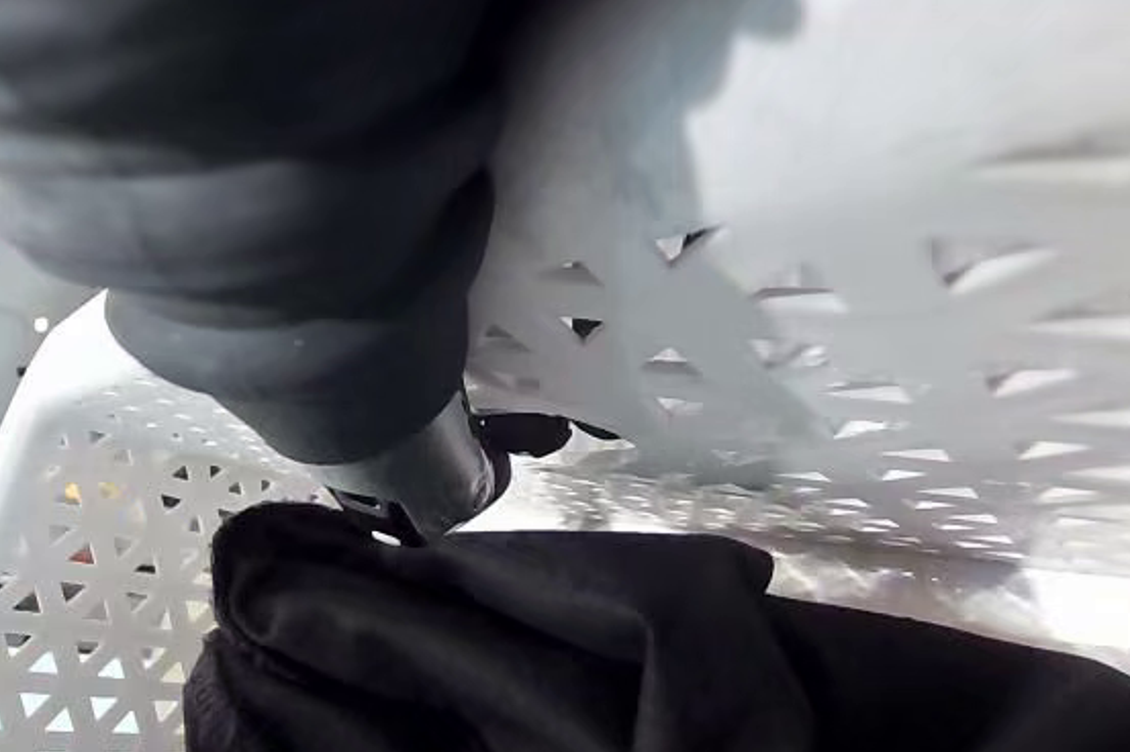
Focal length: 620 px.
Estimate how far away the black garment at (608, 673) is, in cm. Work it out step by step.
Real span ≈ 20.4 cm
Opposite edges: (195, 673), (1116, 673)
Apparent span = 1116 - 195 = 921 px
Distance from the camera = focal length × real span / apparent span = 620 × 20.4 / 921 = 13.7 cm
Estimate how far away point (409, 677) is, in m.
0.143
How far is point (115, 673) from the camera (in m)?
0.204
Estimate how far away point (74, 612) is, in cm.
19.7
